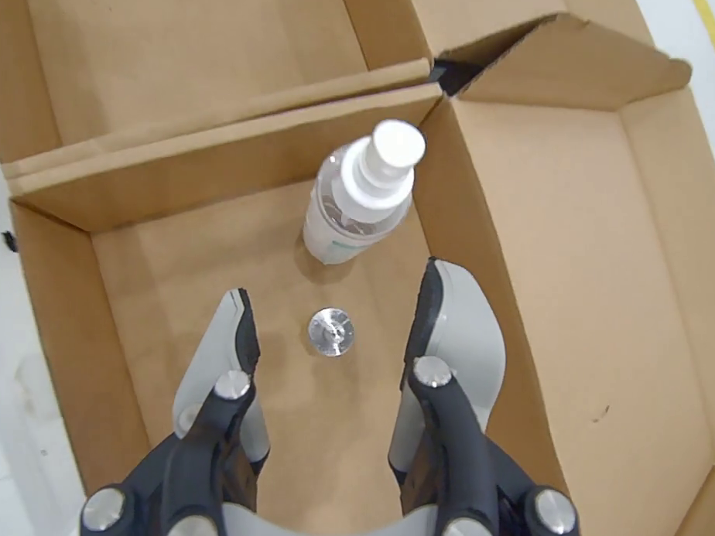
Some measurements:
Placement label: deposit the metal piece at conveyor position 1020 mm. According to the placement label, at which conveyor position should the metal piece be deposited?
The metal piece should be deposited at conveyor position 1020 mm.
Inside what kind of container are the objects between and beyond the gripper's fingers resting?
An open cardboard box.
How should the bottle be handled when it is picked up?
Grip the body gently, keeping it upright.
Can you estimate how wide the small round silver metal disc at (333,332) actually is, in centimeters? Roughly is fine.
3 centimetres
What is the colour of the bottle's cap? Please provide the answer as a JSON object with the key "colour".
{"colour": "white"}
